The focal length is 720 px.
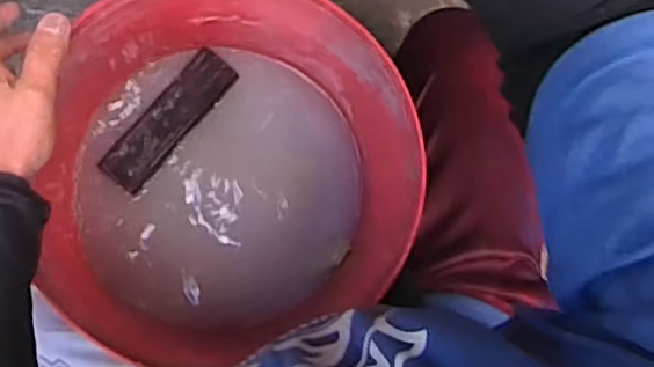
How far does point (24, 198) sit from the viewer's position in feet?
1.533

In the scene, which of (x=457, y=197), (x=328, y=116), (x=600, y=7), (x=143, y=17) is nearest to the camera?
(x=600, y=7)

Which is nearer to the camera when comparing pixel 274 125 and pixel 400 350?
pixel 400 350

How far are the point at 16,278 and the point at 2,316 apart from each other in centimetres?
2.7

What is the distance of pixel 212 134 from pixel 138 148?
0.072 m

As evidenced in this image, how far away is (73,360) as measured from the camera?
1.921ft

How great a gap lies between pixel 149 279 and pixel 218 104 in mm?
182

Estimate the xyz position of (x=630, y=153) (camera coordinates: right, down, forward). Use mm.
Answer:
(110, -11, 263)

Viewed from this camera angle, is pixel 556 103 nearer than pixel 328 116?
Yes

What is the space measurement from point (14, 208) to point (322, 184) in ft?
1.076

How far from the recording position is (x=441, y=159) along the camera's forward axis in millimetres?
657

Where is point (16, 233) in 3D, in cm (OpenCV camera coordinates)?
(-19.9, 3.2, 45.9)

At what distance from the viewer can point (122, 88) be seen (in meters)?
0.695

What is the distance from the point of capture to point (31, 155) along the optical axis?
46.7 centimetres

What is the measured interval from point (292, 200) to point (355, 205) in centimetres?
6.4

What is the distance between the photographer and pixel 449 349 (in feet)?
0.939

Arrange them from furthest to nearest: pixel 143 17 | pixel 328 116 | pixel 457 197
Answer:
pixel 328 116 → pixel 457 197 → pixel 143 17

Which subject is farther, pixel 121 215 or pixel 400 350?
pixel 121 215

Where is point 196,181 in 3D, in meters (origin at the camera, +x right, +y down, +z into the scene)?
(-0.127, -0.002, 0.697)

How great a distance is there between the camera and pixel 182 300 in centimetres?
69.4

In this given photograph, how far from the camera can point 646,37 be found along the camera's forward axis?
279 millimetres

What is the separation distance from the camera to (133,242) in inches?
27.08

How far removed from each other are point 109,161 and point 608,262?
1.735ft
